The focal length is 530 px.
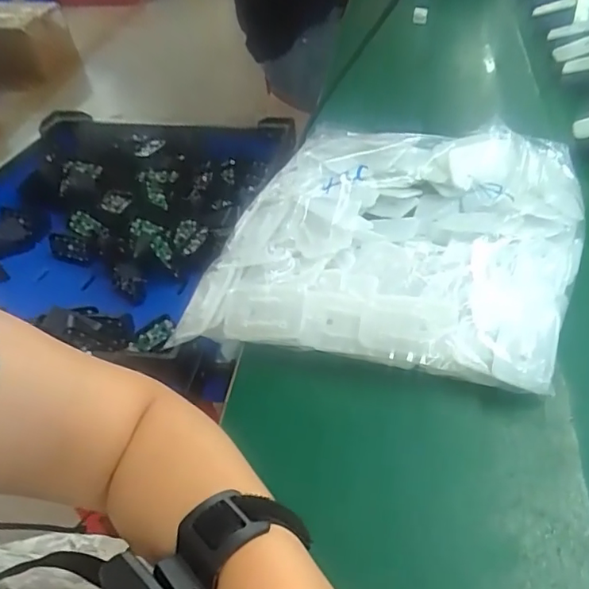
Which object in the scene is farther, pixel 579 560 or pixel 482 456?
pixel 482 456

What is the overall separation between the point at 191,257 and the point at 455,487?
1.859ft

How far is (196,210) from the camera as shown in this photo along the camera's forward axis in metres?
0.84

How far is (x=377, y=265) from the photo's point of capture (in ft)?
1.44

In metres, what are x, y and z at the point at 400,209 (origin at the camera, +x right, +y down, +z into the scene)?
(0.105, -0.079, 0.520)

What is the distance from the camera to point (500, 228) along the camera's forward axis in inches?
16.98

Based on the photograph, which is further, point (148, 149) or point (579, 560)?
point (148, 149)

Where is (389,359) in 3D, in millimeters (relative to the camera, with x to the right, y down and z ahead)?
(69, 48, 370)

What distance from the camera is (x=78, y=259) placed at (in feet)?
2.74

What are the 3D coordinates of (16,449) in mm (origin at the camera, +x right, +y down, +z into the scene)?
(-130, 76, 261)

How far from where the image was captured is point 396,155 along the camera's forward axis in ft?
1.76

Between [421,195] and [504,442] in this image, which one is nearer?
[504,442]

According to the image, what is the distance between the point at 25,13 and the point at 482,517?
2.53 m

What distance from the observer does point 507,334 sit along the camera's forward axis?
0.36 m

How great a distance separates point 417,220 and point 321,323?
167mm

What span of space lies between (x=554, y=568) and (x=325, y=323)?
0.746 feet

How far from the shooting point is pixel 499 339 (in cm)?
35.4

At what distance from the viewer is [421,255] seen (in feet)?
1.42

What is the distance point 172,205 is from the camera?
86.9cm

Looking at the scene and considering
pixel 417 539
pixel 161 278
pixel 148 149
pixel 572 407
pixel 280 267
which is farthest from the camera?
pixel 148 149

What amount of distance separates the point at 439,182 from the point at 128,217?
0.51m

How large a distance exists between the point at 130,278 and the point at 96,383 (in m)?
0.48

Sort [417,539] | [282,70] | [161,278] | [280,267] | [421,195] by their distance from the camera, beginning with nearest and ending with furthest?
[417,539] → [280,267] → [421,195] → [161,278] → [282,70]
